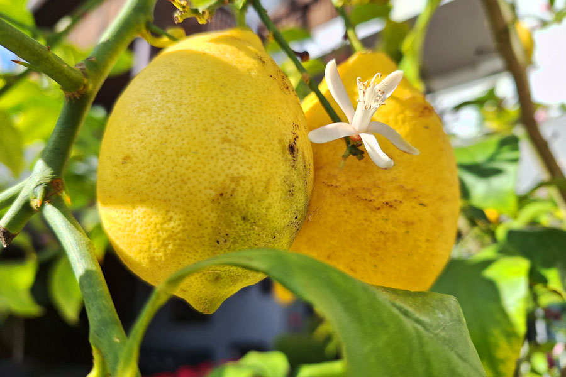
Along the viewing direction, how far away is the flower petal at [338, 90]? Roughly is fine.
Somewhere near 18 cm.

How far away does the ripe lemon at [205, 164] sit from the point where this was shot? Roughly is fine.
Estimated at 16 cm.

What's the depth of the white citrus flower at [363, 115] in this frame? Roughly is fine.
It's 18 cm away.

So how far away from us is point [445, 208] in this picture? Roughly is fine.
I'd estimate 20 cm.

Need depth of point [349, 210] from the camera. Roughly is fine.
Roughly 19 cm from the viewpoint.

